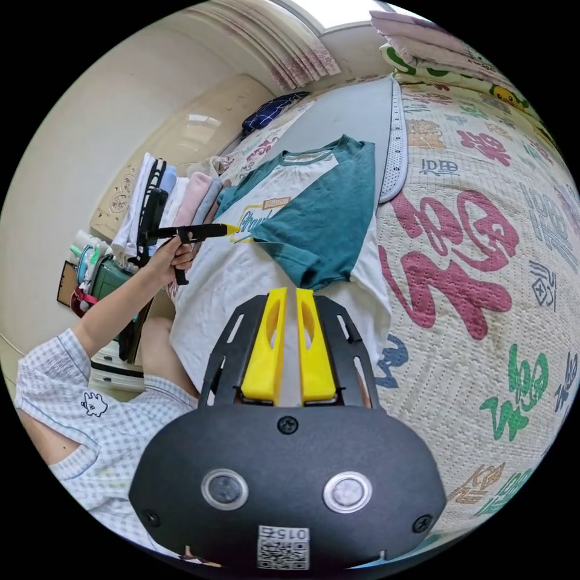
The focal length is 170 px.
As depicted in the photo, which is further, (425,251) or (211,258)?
(211,258)

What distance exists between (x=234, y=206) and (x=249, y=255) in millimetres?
224

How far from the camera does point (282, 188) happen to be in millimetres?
322

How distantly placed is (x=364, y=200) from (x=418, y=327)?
173 mm

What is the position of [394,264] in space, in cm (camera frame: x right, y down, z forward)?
(12.5, -3.5, 17.6)

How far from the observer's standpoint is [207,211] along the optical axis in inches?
21.39

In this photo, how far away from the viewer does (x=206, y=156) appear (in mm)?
952

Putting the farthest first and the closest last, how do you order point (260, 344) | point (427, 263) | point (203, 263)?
point (203, 263), point (427, 263), point (260, 344)

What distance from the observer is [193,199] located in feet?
1.636

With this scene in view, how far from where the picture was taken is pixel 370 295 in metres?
0.171

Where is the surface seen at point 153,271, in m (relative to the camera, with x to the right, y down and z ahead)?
(-0.252, -0.043, 0.260)

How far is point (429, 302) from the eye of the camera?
144 millimetres

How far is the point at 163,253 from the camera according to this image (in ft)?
0.841

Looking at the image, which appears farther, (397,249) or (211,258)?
(211,258)

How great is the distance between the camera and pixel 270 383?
0.061 metres

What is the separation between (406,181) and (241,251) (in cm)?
31.6

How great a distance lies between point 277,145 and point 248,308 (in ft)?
2.157

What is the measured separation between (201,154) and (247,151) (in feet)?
1.968

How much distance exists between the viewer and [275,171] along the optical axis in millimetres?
366

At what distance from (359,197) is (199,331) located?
1.233 ft

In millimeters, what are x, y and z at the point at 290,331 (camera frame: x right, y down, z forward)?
(3, 46, 207)

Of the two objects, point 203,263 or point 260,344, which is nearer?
point 260,344

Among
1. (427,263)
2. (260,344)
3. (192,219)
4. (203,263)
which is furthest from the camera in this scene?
(192,219)
